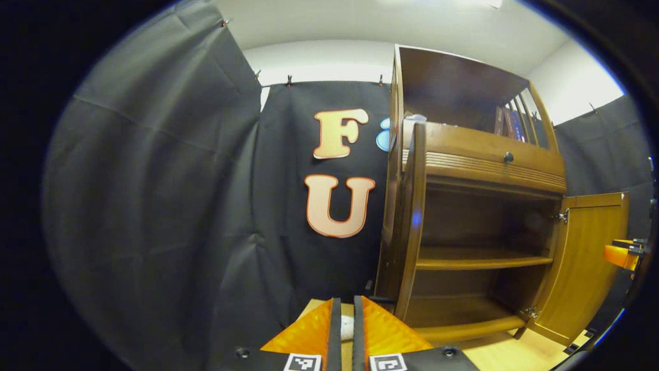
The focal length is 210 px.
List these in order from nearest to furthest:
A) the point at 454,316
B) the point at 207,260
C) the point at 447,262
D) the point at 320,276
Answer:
the point at 447,262, the point at 454,316, the point at 207,260, the point at 320,276

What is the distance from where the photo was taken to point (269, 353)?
0.186ft

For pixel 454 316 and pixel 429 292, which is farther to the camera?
pixel 429 292

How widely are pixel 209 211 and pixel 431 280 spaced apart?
3.171ft

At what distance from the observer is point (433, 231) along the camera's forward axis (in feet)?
2.373

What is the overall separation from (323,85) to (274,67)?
0.800 metres

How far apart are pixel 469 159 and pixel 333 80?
44.97 inches

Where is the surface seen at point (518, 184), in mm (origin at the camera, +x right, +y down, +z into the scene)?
(490, -20, 369)

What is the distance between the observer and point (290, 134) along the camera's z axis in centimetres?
110.6

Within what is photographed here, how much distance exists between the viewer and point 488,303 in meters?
0.536

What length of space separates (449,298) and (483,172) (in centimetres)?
68.0

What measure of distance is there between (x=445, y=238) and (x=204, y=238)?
3.145 feet

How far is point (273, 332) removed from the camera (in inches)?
33.41

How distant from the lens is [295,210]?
102.7 centimetres

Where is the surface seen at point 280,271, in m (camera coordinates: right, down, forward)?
(-0.267, 0.506, 0.973)

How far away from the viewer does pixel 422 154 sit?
7.00 inches

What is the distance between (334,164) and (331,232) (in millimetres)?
378

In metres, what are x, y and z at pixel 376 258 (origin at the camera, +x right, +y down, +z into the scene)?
(0.224, 0.396, 0.914)

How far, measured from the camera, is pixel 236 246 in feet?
2.750

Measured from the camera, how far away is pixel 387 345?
0.208 feet

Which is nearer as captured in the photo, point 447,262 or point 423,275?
point 447,262

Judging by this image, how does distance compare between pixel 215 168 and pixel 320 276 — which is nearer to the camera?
pixel 215 168

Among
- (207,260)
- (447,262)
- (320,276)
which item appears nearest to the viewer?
(447,262)
